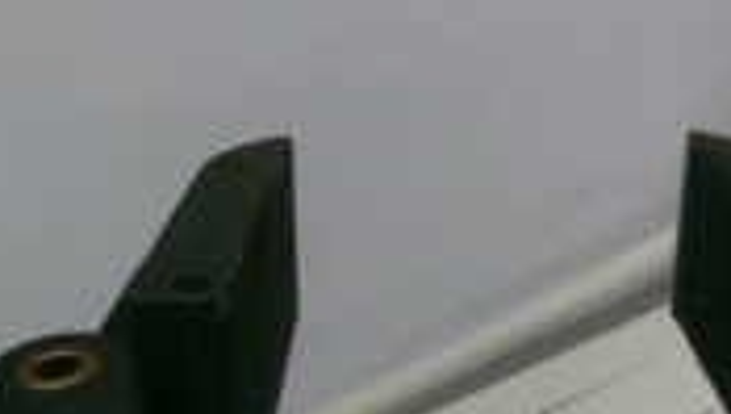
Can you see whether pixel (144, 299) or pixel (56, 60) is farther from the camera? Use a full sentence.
Of the two, pixel (144, 299) and pixel (56, 60), the farther is pixel (56, 60).
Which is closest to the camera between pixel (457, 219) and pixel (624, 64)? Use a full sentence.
The nearer to the camera, of pixel (457, 219) and pixel (624, 64), is pixel (457, 219).
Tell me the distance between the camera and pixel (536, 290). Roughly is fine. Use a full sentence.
The depth of pixel (536, 290) is 8 inches.
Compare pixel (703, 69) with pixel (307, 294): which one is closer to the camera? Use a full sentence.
Between pixel (307, 294) and pixel (703, 69), the nearer to the camera turns out to be pixel (307, 294).
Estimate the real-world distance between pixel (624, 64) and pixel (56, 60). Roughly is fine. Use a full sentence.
The direct distance between pixel (624, 64) and pixel (56, 60) works out to 6 inches.
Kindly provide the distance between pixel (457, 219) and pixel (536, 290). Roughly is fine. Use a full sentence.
The distance separating pixel (457, 219) and pixel (536, 290) is roughly 1 inch.
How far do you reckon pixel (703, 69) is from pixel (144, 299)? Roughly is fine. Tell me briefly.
Straight-line distance, pixel (703, 69) to pixel (144, 299): 9 inches.
